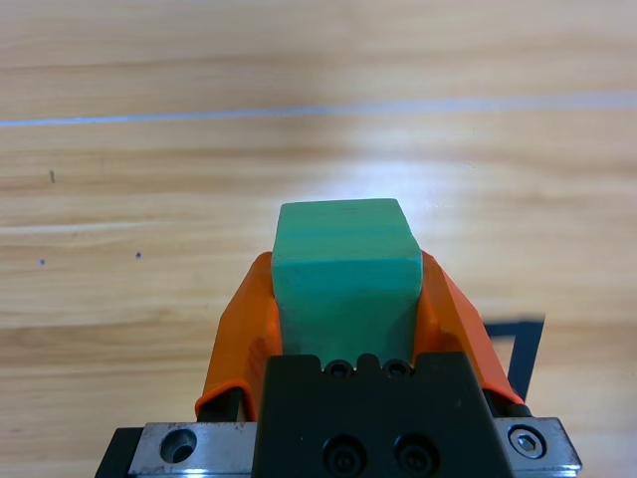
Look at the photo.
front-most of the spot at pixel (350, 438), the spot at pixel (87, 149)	the spot at pixel (350, 438)
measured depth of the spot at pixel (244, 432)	7.8 cm
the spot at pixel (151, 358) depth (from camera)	29.9 cm
